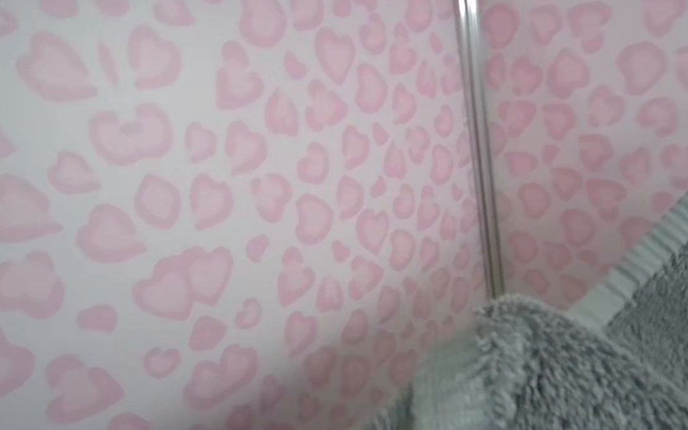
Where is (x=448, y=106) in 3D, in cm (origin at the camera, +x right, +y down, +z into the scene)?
(20.5, -19.2, 82.0)

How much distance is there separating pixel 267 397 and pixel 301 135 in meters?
0.356

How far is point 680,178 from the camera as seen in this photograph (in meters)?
0.618

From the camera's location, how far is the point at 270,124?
61.4 cm

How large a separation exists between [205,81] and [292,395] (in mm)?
425

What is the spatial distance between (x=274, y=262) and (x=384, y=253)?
0.680 ft

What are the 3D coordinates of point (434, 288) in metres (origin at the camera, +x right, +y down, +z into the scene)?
(0.184, 0.139, 0.830)

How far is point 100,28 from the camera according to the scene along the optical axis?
49.6 centimetres

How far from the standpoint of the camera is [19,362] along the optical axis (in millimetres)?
464

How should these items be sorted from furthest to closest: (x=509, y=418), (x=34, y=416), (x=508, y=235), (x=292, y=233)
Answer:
(x=508, y=235), (x=292, y=233), (x=34, y=416), (x=509, y=418)

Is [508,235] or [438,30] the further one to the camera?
[508,235]

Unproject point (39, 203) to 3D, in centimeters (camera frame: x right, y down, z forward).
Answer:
(-29.6, -0.8, 47.1)

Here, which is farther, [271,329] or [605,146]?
[605,146]

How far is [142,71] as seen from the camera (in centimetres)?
52.1

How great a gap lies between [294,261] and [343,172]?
0.496 feet

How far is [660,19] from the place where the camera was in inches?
23.19

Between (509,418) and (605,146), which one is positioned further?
(605,146)

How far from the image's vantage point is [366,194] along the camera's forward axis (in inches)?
28.29

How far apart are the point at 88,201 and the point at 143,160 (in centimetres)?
6.8

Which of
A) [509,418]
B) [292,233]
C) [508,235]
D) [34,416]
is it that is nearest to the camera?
[509,418]

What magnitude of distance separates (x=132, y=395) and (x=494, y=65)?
0.758 m

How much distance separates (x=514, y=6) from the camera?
74.5 cm

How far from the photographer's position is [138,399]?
1.728 feet
